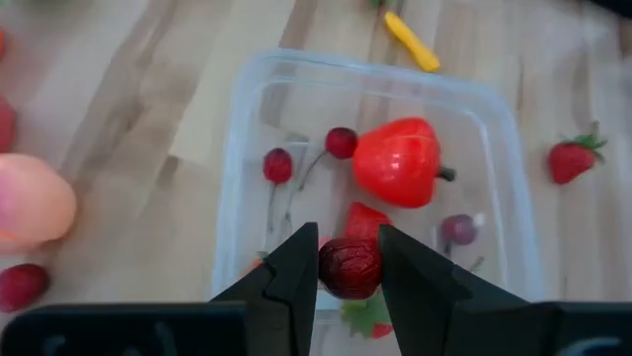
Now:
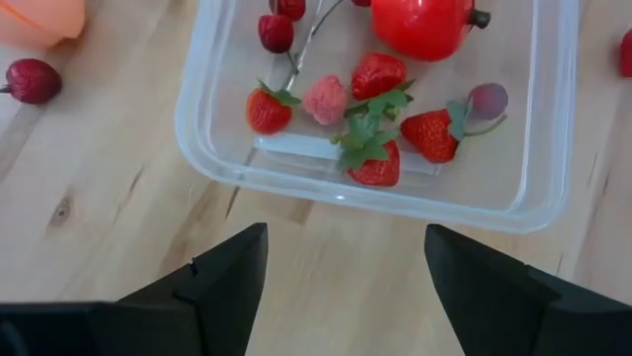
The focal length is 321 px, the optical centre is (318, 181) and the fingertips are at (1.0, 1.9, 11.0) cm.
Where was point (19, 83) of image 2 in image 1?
[5, 297]
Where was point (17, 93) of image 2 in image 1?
[1, 307]
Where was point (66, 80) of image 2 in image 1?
[55, 274]
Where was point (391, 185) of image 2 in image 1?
[385, 335]
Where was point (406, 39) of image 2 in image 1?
[386, 191]
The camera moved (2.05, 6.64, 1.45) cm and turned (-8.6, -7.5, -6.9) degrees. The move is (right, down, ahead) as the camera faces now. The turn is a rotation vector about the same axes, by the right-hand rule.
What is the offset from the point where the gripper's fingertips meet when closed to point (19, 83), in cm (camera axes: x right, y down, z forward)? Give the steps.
Same point in image 1: (5, 297)
Lens distortion: small
Corrected for the turn = (5, 297) rotated by (8.6, 7.5, 6.9) degrees = (79, 205)
Shift in y = 205 - 83 = 122 px
Pixels from centre = 205 - 181 = 24 px
Depth = (focal length × move down - pixels from centre × move ahead) / shift = (321 × 6.64 - 24 × 1.45) / 122 = (2131.44 - 34.8) / 122 = 2096.64 / 122 = 17.2 cm
Right of the camera ≈ -16.2 cm
Down from the camera ≈ -5.3 cm
From the fingertips = (right, down, depth) - fingertips = (-16.2, -5.3, 17.2) - (1.0, 1.9, 11.0) = (-17.2, -7.2, 6.2) cm
Would closing now pinch that exact spot? no
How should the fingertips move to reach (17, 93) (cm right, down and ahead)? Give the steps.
Same point in image 1: (1, 307)
Lens distortion: small
Corrected for the turn = (1, 307) rotated by (8.6, 7.5, 6.9) degrees = (76, 213)
Shift in y = 213 - 93 = 120 px
Pixels from centre = 213 - 181 = 32 px
Depth = (focal length × move down - pixels from centre × move ahead) / shift = (321 × 6.64 - 32 × 1.45) / 120 = (2131.44 - 46.4) / 120 = 2085.04 / 120 = 17.4 cm
Right of the camera ≈ -16.6 cm
Down from the camera ≈ -4.8 cm
From the fingertips = (right, down, depth) - fingertips = (-16.6, -4.8, 17.4) - (1.0, 1.9, 11.0) = (-17.6, -6.7, 6.4) cm
Would closing now pinch that exact spot? no
